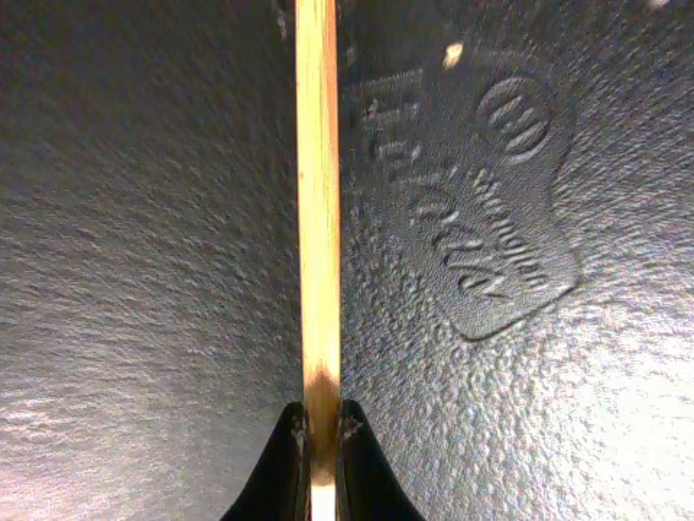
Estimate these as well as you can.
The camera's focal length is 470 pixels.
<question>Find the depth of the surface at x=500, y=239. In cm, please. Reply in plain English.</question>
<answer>The surface at x=500, y=239 appears at a camera distance of 9.1 cm.</answer>
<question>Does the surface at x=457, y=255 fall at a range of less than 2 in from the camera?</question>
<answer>No</answer>
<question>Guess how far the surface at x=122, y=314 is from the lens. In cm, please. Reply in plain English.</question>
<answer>The surface at x=122, y=314 has a depth from the camera of 9.6 cm.</answer>
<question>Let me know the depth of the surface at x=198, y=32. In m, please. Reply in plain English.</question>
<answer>The camera sees the surface at x=198, y=32 at a depth of 0.080 m.</answer>
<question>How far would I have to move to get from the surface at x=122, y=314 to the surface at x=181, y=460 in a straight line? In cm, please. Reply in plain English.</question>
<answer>Measured point to point, the surface at x=122, y=314 and the surface at x=181, y=460 are 3.8 cm apart.</answer>
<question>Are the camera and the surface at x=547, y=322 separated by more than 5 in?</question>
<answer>No</answer>
